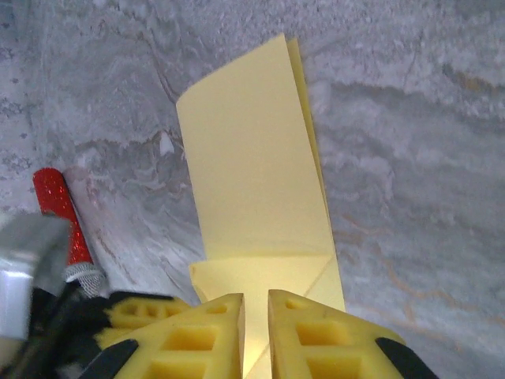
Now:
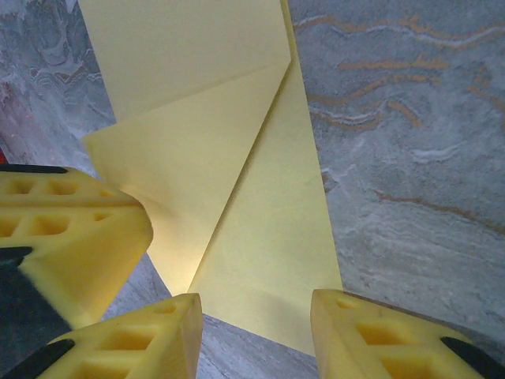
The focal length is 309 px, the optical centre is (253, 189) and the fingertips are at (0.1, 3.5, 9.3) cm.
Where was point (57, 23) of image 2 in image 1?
[151, 158]
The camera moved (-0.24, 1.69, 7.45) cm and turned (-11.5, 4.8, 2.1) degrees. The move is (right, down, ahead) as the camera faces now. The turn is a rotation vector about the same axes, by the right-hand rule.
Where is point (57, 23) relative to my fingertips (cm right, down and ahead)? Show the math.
Same point in image 1: (151, 158)
Lens distortion: small
With the camera's turn undone = (151, 158) rotated by (11.5, -4.8, -2.1) degrees = (114, 96)
Disparity in y = 96 - 23 = 73 px
Pixels from centre = 96 - 189 = -93 px
Depth = (focal length · move down - pixels from centre · move ahead) / disparity = (309 · 1.69 - (-93) · 7.45) / 73 = (522.21 - (-692.85)) / 73 = 1215.06 / 73 = 16.6 cm
Right of the camera ≈ -10.6 cm
Down from the camera ≈ -9.0 cm
Offset = (right, down, depth) - fingertips = (-10.6, -9.0, 16.6) - (0.1, 3.5, 9.3) = (-10.7, -12.5, 7.3) cm
If I closed now, would that point be between the fingertips? no
